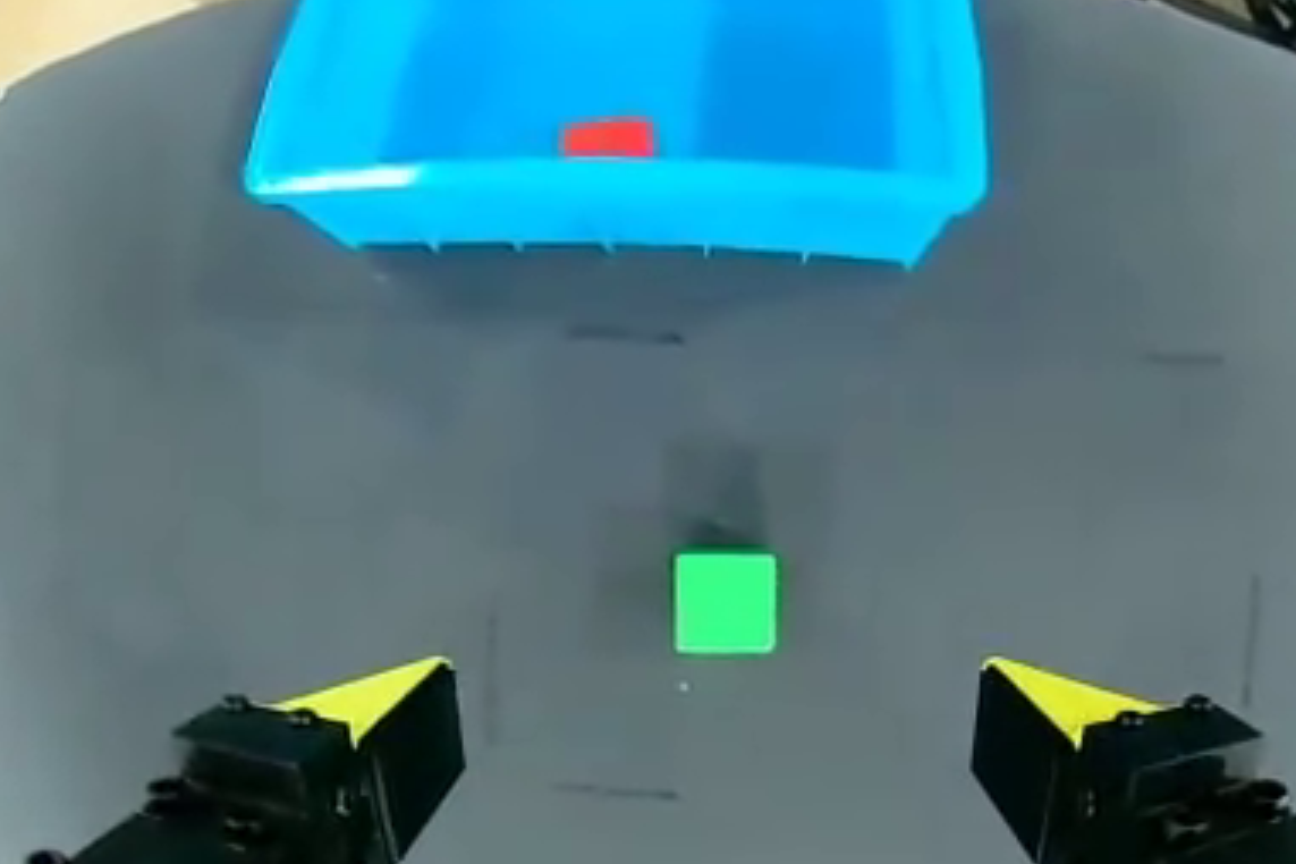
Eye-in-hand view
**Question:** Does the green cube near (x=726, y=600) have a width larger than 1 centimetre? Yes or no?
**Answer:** Yes.

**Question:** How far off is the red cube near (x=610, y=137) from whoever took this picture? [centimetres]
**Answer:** 21.6 centimetres.

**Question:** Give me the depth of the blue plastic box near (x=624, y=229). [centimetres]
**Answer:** 22.7 centimetres.

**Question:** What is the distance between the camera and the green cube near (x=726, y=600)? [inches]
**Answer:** 8.0 inches.

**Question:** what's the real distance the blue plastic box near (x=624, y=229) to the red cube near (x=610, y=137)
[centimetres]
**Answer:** 3.1 centimetres.

